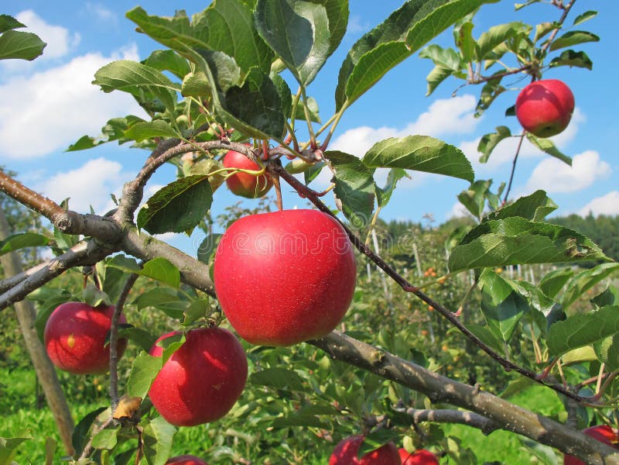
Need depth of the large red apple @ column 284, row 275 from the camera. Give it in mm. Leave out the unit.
415

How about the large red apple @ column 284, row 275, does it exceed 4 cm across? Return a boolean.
true

